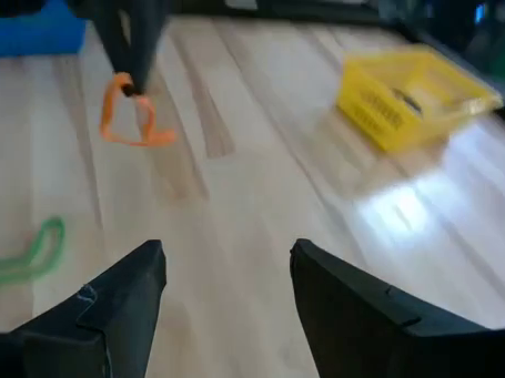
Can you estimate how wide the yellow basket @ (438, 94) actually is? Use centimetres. It measures about 16.5 centimetres.
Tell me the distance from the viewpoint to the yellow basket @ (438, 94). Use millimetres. It's about 442 millimetres away.
